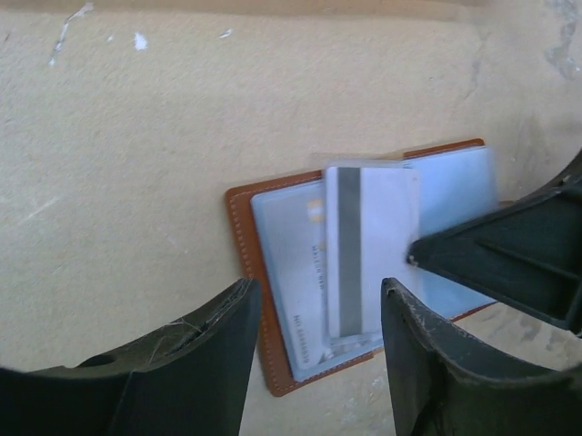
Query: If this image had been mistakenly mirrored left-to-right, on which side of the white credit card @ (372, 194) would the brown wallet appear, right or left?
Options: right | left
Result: right
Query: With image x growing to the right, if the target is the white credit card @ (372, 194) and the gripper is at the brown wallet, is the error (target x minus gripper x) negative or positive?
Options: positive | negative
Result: positive
